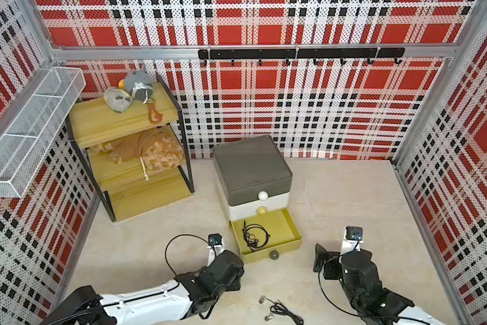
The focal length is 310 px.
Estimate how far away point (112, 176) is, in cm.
95.6
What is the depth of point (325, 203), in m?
1.111
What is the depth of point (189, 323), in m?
0.848
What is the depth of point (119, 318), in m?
0.465
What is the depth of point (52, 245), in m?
0.946
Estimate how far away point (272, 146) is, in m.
1.002
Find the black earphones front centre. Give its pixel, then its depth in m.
(278, 308), 0.867 m
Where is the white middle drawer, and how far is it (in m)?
(245, 208), 0.929 m
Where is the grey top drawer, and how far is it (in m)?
(251, 168), 0.926 m
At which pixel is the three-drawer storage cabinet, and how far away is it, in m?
(255, 180), 0.894 m
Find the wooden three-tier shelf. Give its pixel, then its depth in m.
(132, 142), 0.913 m
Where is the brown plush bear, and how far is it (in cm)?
(161, 148), 90.4 cm
